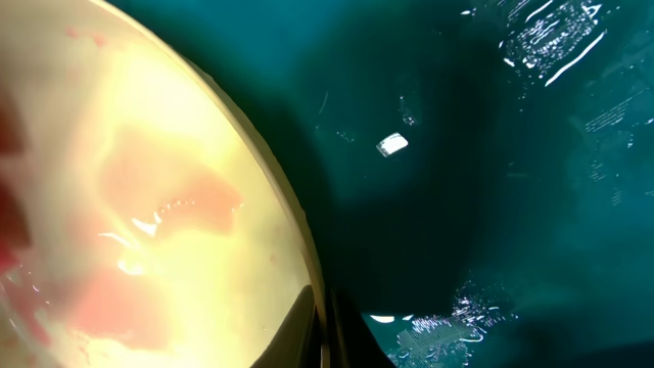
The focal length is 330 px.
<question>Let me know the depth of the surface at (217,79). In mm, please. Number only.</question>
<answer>90</answer>
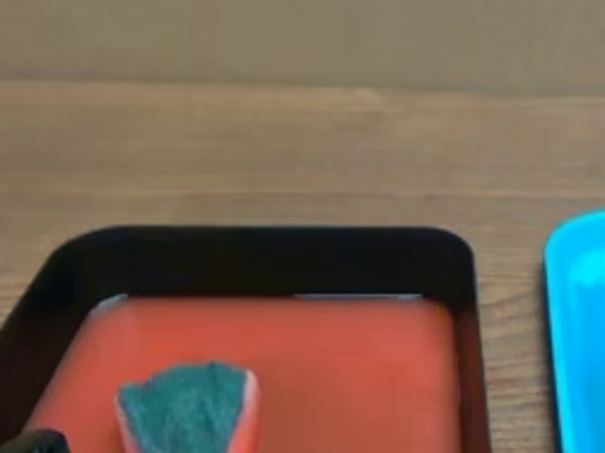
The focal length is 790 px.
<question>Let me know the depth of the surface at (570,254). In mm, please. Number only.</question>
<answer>388</answer>
